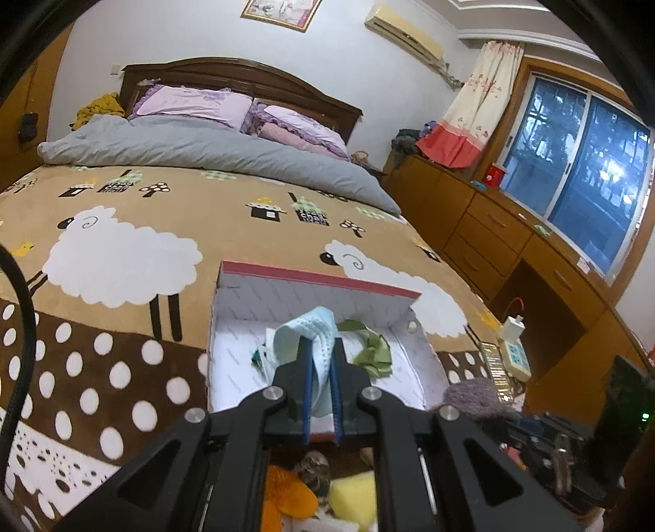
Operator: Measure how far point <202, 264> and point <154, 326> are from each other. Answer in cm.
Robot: 14.8
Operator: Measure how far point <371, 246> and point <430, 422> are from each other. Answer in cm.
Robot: 63.8
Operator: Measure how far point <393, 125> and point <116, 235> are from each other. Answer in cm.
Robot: 244.6
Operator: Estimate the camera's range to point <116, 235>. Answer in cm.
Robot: 34.4
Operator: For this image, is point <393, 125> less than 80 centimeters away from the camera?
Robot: No.
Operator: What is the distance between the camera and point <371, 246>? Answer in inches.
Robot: 26.7
